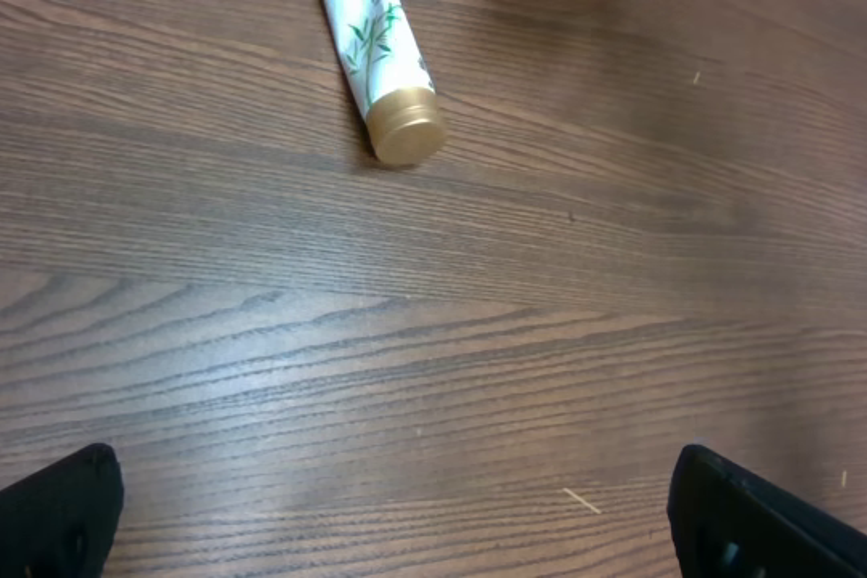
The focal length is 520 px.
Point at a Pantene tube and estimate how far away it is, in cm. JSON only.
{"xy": [376, 47], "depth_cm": 33.2}
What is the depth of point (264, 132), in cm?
32.2
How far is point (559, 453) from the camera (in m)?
0.35
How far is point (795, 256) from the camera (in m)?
0.51
